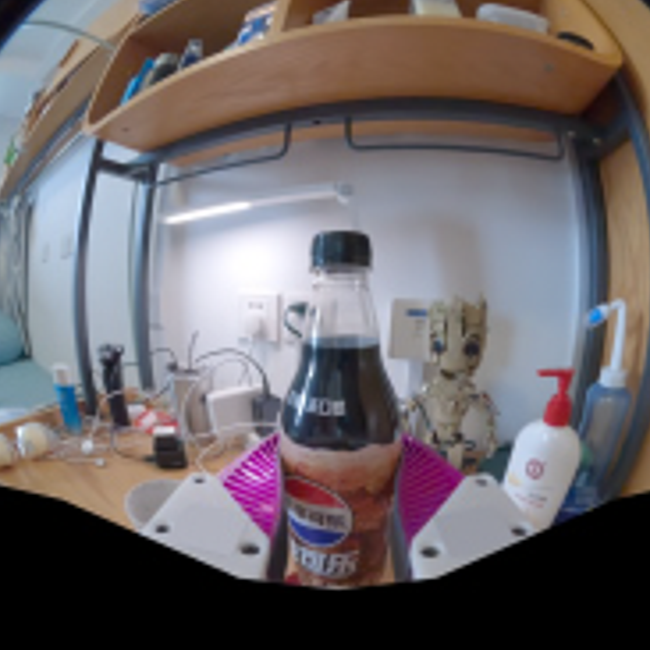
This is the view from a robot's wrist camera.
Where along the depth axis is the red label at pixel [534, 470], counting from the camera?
216 mm
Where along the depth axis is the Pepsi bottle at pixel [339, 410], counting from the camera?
102 mm
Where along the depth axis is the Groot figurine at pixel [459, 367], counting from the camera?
304 mm
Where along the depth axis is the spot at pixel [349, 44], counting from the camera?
215 mm
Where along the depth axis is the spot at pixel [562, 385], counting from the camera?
209 mm
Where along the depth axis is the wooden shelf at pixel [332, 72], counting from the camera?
272 mm
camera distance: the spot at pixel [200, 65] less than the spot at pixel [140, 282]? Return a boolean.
true
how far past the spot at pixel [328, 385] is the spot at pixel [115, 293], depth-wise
543 mm
